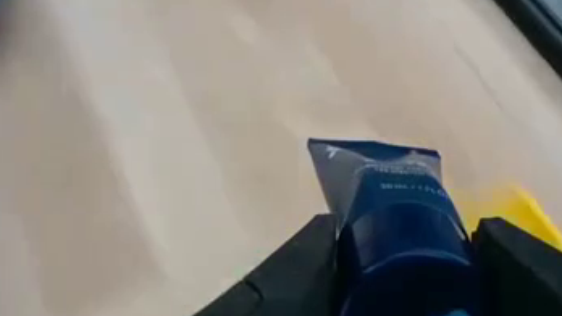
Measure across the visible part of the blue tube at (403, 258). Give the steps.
True size ≈ 2.3 cm
Opposite edges: (337, 268), (470, 249)
Apparent size = √((470 - 337)² + (268 - 249)²) = 134 px
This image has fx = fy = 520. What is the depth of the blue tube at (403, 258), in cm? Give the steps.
Depth = focal length · true size / apparent size = 520 · 2.3 / 134 = 8.9 cm
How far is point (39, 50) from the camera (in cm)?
29.7
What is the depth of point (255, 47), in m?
0.336
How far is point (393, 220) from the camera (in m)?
0.091
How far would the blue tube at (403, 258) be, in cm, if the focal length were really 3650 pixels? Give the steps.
Depth = focal length · true size / apparent size = 3650 · 2.3 / 134 = 62.6 cm
